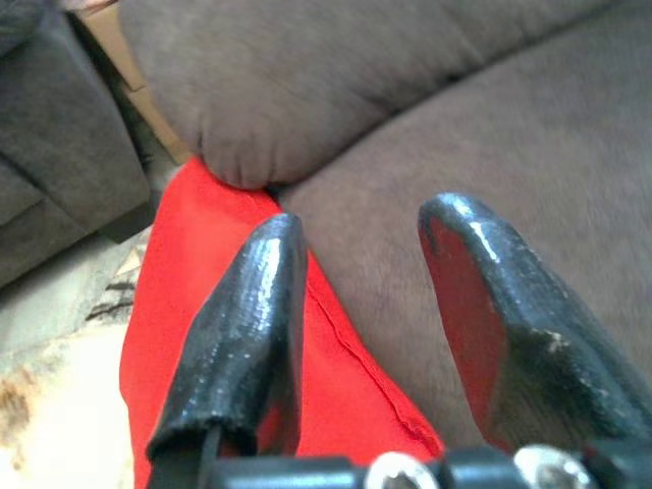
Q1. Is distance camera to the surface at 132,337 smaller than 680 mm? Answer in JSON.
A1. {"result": true}

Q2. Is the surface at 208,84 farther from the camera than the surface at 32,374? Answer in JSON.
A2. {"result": false}

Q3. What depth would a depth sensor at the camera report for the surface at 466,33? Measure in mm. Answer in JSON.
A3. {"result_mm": 337}

